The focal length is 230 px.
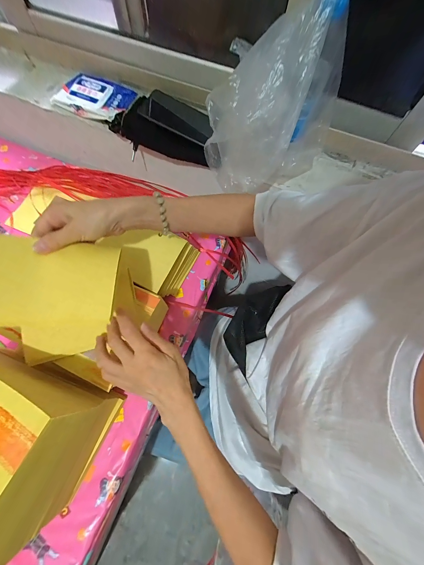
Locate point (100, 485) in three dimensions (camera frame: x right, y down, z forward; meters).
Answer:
(-0.177, 0.323, 0.359)

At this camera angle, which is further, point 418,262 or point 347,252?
point 347,252

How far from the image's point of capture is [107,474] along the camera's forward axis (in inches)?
14.52

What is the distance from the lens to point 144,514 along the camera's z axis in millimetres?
912

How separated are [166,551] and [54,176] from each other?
1.365 m

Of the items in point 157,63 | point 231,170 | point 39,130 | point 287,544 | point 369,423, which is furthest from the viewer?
point 39,130

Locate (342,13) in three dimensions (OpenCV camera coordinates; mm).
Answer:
(144, -297, 249)

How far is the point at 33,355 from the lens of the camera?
318 millimetres

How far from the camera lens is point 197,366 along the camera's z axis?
614 millimetres

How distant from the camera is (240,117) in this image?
11.28 inches

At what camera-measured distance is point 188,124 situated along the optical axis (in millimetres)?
512

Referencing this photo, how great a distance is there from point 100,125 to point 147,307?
0.407 m

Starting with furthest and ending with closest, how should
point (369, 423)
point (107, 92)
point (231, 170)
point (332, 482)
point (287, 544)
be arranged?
point (107, 92) > point (231, 170) > point (287, 544) > point (332, 482) > point (369, 423)

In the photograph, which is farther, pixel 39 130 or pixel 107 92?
pixel 39 130

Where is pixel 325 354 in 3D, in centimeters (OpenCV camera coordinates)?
(12.4, 7.8, 24.5)

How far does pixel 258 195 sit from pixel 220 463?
37.4cm

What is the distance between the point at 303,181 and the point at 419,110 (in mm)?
191

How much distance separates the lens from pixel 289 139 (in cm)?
31.4

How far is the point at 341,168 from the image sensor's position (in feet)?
1.469

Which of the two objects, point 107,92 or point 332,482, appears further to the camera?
point 107,92

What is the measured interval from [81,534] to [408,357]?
19.86 inches

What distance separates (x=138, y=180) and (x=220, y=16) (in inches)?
13.98

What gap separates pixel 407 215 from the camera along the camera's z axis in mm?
206
